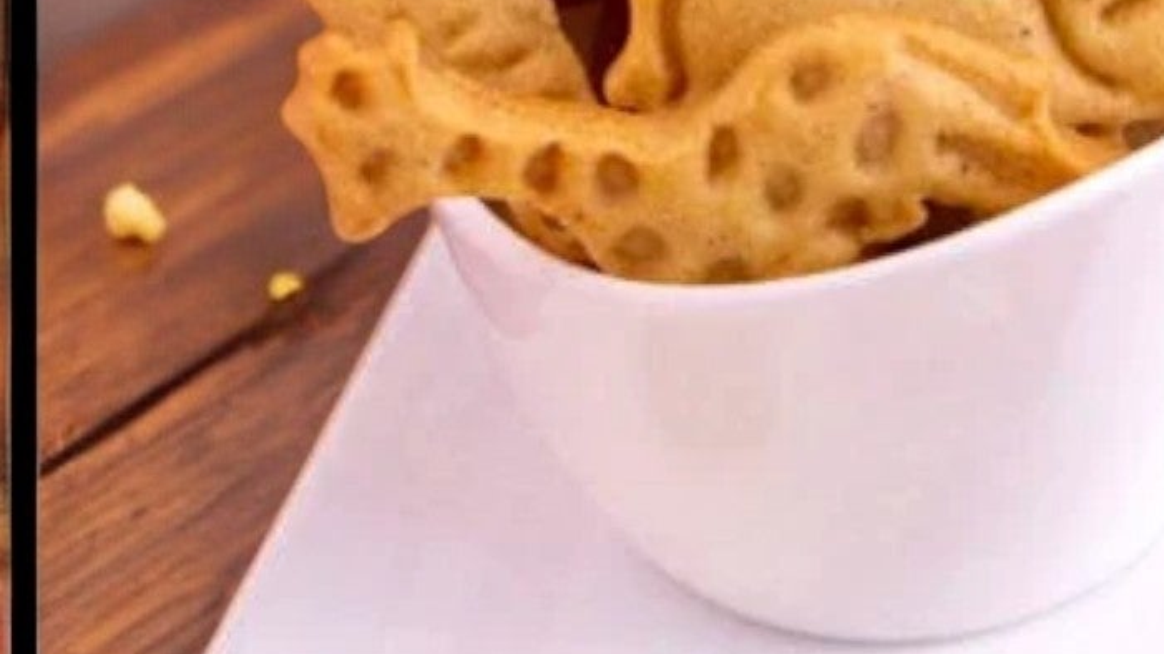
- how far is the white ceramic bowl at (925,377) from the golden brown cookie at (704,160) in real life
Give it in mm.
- about 30 millimetres
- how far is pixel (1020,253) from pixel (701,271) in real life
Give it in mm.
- about 28 millimetres
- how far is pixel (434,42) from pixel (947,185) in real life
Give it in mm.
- about 47 millimetres
